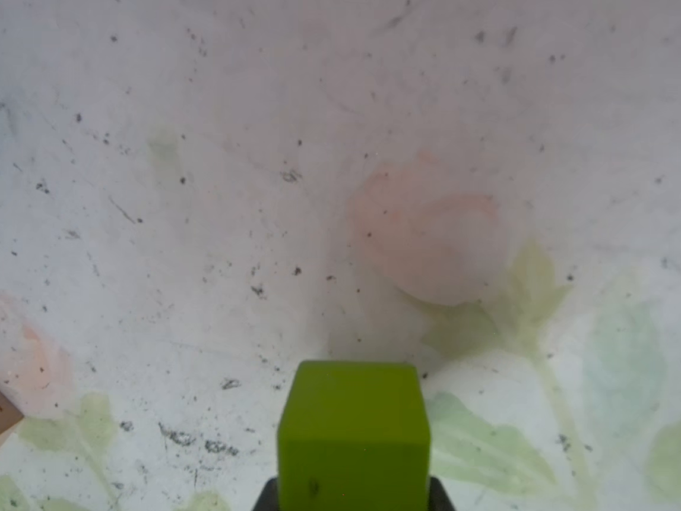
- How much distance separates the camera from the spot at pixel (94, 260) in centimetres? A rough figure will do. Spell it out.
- fourteen centimetres
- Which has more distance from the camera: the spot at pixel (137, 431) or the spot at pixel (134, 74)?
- the spot at pixel (137, 431)
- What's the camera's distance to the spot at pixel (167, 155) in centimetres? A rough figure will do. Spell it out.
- twelve centimetres
